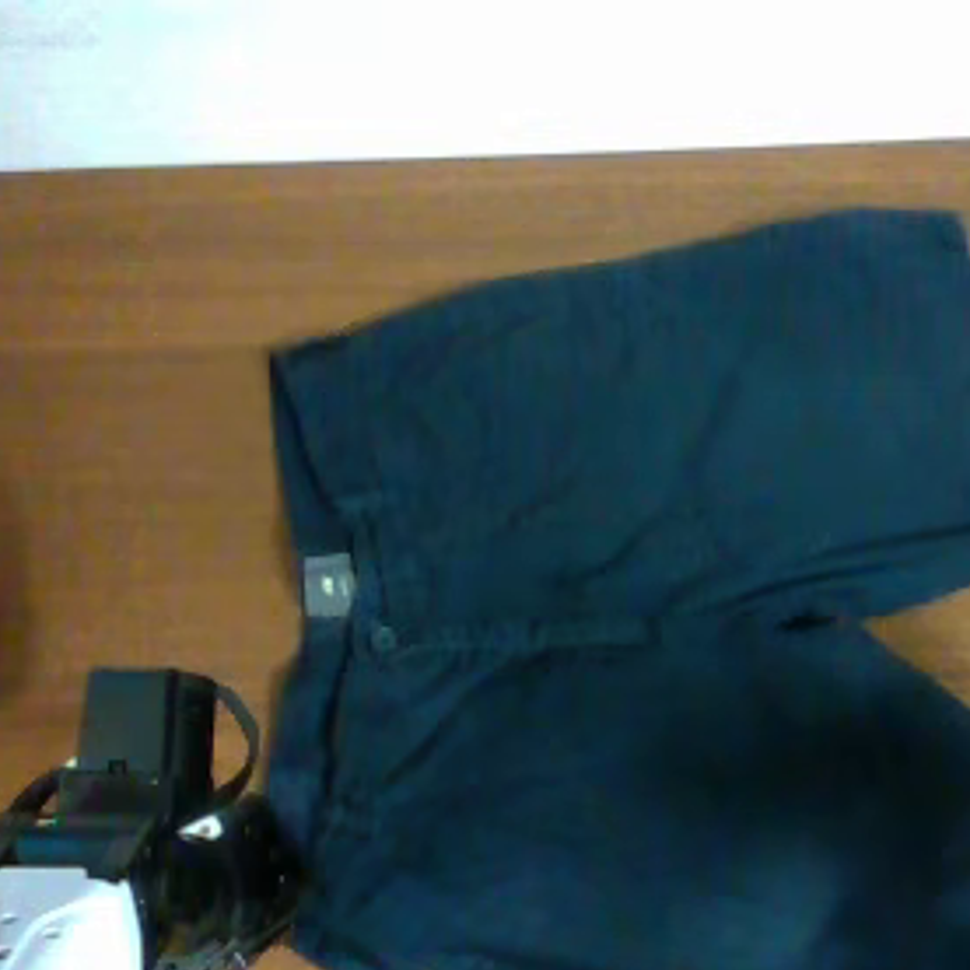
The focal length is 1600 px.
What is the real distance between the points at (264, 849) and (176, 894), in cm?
16.4
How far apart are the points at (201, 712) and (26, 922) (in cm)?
17.4
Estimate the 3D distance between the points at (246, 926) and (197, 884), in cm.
11.4
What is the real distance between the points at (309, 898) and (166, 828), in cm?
14.8
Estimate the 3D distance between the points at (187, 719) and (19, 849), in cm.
12.0
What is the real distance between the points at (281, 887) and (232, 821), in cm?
4.3
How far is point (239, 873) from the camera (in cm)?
77.8
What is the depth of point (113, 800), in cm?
69.2
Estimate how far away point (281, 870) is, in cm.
80.2
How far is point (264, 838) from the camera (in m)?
0.807
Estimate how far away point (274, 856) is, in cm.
80.4
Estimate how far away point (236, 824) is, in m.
0.811
